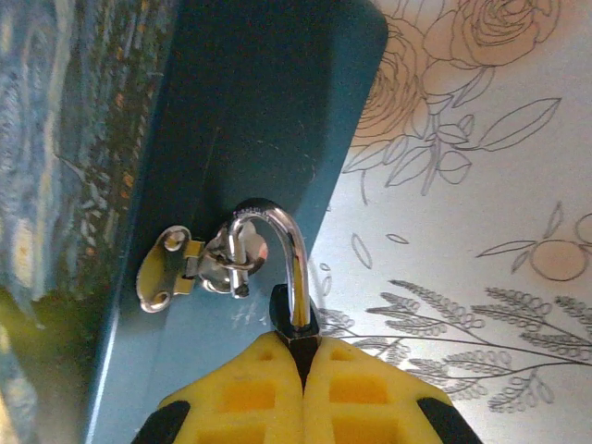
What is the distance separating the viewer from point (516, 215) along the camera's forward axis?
97 mm

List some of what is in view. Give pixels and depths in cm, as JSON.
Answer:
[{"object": "hasp", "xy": [171, 268], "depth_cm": 8.5}, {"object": "blue starry-night tin", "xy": [249, 112], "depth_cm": 8.4}, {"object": "padlock", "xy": [294, 318], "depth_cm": 9.0}]

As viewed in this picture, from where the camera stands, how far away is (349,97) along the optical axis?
4.48 inches

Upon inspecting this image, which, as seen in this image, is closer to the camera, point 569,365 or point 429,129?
point 569,365

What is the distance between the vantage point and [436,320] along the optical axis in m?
0.110

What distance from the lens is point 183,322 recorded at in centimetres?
9.4

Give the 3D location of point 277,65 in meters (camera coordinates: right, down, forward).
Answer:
(-0.005, -0.037, 0.085)

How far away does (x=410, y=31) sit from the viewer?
0.114 m

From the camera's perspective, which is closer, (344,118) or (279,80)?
(279,80)

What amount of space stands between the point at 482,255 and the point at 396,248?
0.026 meters

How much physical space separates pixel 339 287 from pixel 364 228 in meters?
0.024

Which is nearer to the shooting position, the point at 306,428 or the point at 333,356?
the point at 306,428

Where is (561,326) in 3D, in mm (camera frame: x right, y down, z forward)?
(67, 27, 91)

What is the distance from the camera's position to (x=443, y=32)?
0.108 metres

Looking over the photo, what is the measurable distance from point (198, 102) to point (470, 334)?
0.312 ft

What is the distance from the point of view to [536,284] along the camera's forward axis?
0.307ft

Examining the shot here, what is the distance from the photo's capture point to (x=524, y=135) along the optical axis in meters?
0.095
